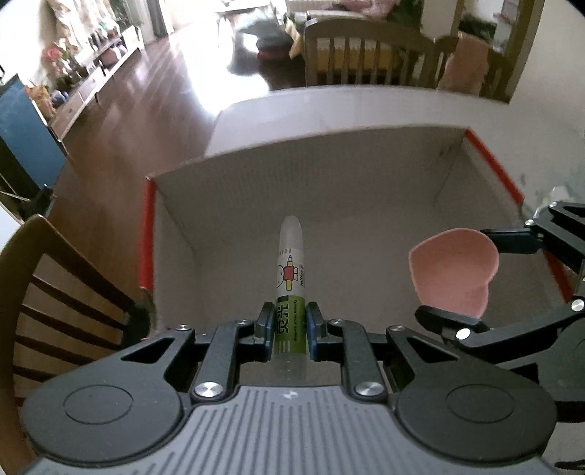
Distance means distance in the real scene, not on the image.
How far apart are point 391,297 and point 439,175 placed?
139 millimetres

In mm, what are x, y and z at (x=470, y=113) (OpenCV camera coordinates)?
(343, -254, 402)

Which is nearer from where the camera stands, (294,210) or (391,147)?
(391,147)

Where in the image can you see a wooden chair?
[55,292]

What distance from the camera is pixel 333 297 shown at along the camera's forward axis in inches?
9.47

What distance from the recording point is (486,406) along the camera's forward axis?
1.66 inches

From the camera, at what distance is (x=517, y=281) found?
0.573 ft

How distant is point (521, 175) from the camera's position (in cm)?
32.4

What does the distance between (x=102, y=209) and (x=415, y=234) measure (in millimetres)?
1623

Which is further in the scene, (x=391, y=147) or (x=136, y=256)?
(x=136, y=256)

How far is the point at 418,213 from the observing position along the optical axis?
0.282m

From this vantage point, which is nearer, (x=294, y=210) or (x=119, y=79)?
(x=294, y=210)

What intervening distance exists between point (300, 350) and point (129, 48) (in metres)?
4.089

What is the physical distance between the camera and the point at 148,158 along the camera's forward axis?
1.506m

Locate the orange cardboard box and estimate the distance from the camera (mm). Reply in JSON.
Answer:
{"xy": [365, 175], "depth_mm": 236}

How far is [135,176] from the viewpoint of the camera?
143.3 cm

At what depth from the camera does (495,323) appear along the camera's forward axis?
0.207 m

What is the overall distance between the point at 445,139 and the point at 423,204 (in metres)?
0.092

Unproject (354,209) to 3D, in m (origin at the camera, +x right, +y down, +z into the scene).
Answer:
(0.065, -0.037, 0.276)
